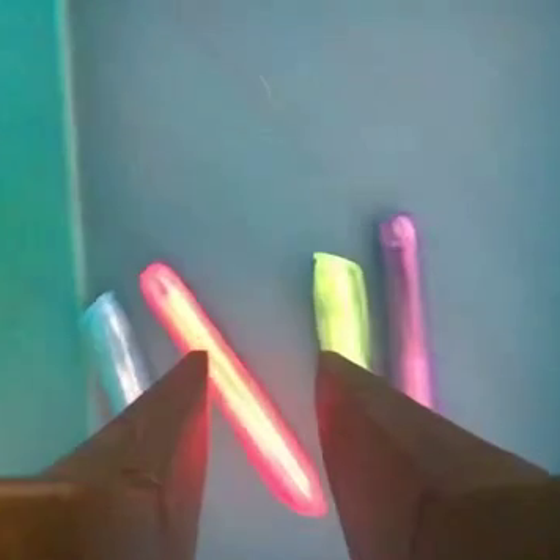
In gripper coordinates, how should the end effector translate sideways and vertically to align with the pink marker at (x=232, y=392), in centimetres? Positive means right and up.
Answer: (-0.6, -2.9)
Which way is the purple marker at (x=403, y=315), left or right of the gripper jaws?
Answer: right
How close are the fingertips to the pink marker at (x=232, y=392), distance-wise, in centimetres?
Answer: 4.7
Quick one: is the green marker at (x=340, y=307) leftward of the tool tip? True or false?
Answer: False.
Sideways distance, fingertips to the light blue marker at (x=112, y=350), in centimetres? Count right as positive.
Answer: -4.1
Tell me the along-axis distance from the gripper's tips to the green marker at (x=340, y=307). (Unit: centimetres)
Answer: 4.0
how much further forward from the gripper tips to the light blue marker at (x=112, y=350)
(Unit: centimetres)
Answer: 3.7
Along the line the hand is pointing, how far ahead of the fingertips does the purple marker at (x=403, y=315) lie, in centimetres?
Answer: 4.0
